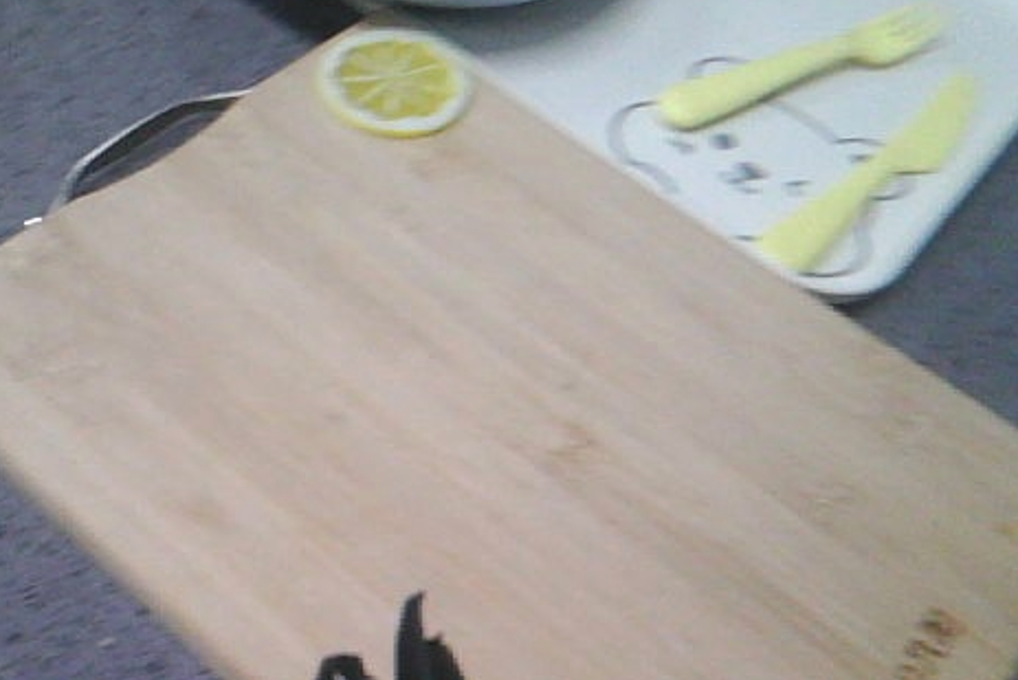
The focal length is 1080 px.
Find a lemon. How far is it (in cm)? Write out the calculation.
Position in the image: (392, 80)
Opposite edges: (317, 82), (471, 82)
Size in pixels = 471 - 317 = 154 px
Actual size ≈ 6.1 cm
Distance = focal length × actual size / size in pixels = 1080 × 6.1 / 154 = 42.8 cm
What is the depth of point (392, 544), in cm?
31.8
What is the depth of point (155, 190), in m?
0.384
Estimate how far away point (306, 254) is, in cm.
37.6
